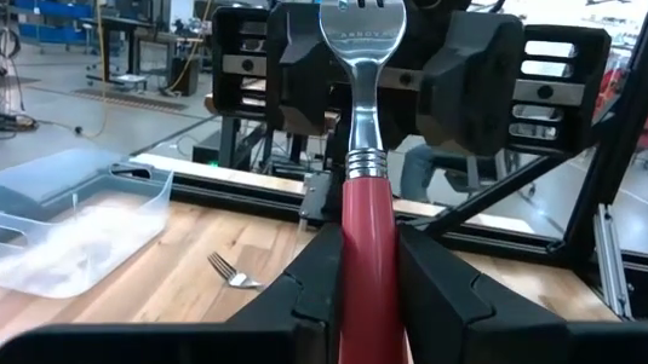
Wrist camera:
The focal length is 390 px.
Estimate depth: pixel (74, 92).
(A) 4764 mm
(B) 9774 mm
(A)
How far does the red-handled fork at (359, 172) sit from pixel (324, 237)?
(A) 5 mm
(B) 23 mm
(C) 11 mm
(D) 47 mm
(B)
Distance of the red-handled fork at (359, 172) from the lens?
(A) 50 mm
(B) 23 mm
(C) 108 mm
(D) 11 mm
(C)
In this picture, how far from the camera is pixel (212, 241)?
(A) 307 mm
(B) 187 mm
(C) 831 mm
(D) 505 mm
(D)
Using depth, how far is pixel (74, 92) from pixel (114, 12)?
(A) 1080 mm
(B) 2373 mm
(A)
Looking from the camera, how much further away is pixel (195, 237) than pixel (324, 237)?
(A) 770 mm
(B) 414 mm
(B)
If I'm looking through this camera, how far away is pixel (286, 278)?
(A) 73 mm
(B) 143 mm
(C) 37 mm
(A)
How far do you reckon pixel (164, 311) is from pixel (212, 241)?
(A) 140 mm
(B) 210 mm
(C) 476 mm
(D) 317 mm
(A)
